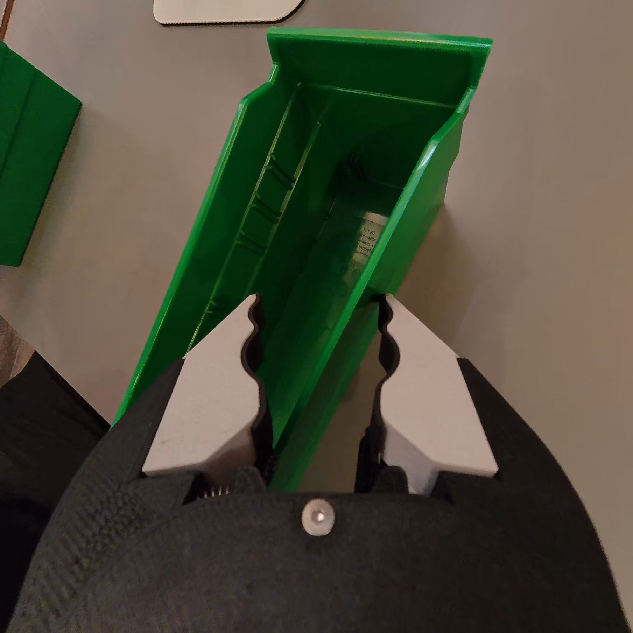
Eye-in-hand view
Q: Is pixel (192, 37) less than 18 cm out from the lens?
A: nope
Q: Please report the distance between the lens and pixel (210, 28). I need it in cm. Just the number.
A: 31.2
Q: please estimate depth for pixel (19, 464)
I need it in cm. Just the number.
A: 40.4
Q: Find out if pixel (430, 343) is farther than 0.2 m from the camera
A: nope
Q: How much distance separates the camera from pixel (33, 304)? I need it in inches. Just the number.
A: 16.8
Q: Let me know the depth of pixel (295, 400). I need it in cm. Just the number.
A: 21.9
